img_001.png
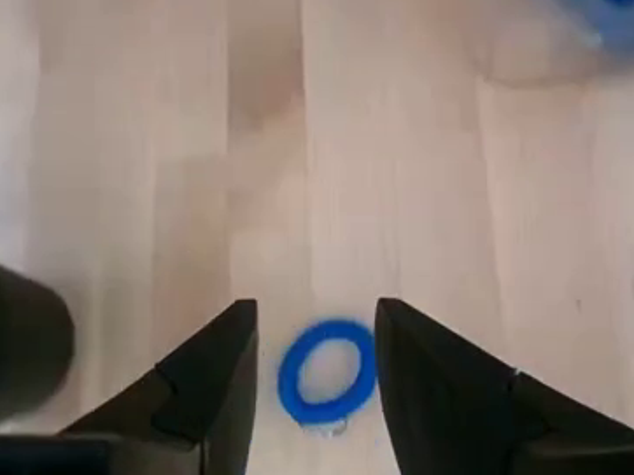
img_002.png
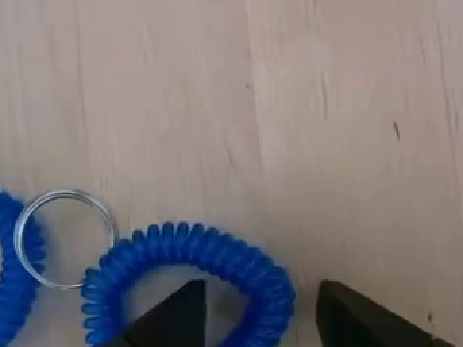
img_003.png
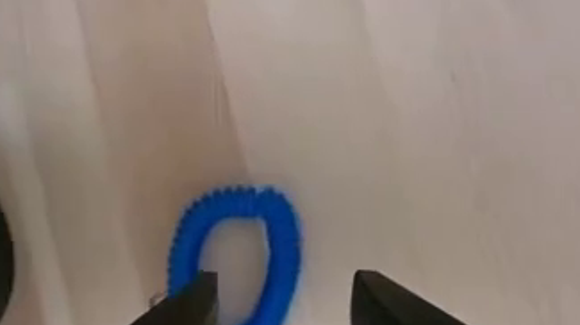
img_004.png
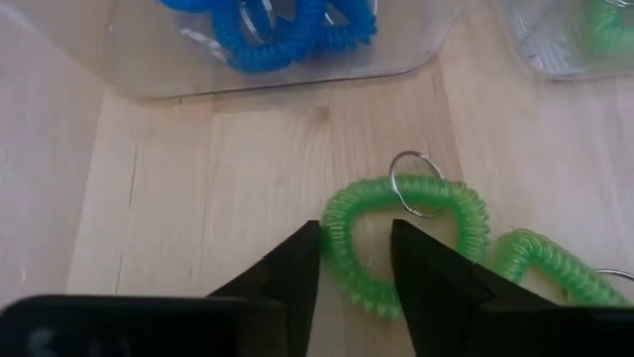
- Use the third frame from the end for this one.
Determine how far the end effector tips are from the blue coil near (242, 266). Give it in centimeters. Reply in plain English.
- Measured at the fingertips, my distance to the blue coil near (242, 266) is 2.1 cm.
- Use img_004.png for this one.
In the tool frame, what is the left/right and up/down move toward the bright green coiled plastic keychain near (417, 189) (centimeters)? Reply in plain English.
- You point straight at the bright green coiled plastic keychain near (417, 189) after moving 1.9 cm right and 2.0 cm up.
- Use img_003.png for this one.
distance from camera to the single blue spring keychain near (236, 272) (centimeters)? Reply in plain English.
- Along the camera's viewing axis, the single blue spring keychain near (236, 272) is 19.1 cm out.
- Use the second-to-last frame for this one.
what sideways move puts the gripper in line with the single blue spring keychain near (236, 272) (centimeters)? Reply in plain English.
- The lateral shift required before the jaws line up with the single blue spring keychain near (236, 272) is 1.1 cm left.
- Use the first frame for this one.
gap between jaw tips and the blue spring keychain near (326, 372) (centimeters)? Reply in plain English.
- Straight-line range from the fingertips to the blue spring keychain near (326, 372): 18.9 cm.
